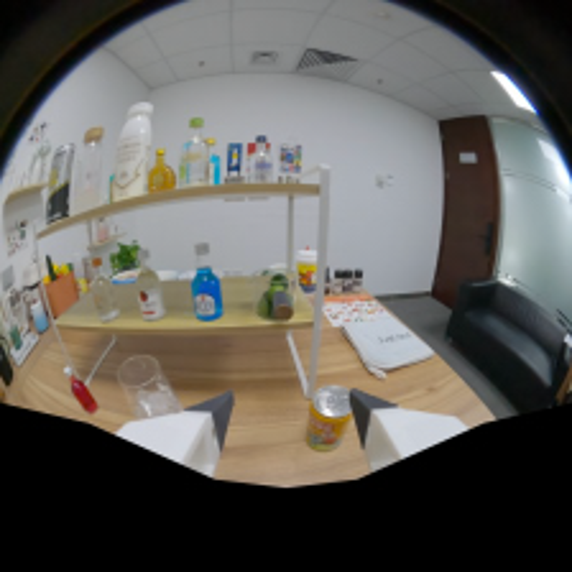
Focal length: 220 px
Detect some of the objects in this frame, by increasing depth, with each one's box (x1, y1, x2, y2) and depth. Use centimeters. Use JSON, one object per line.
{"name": "white plastic bottle", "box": [112, 102, 153, 202], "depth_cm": 18.1}
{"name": "clear glass bottle", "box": [186, 117, 209, 186], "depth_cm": 21.1}
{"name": "clear drinking glass", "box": [117, 355, 184, 419], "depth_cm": 23.7}
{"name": "clear glass bottle", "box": [89, 258, 120, 322], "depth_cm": 24.7}
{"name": "clear glass bottle", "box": [135, 250, 166, 322], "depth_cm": 25.5}
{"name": "clear glass bottle", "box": [192, 243, 222, 322], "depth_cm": 26.5}
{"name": "small yellow bottle", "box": [148, 148, 176, 192], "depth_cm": 30.0}
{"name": "two-tier shelf rack", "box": [33, 163, 329, 398], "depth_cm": 30.2}
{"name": "clear glass bottle", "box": [253, 135, 273, 184], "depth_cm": 31.0}
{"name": "clear glass bottle", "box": [332, 268, 345, 294], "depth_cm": 76.8}
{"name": "green potted plant", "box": [110, 240, 140, 273], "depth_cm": 122.7}

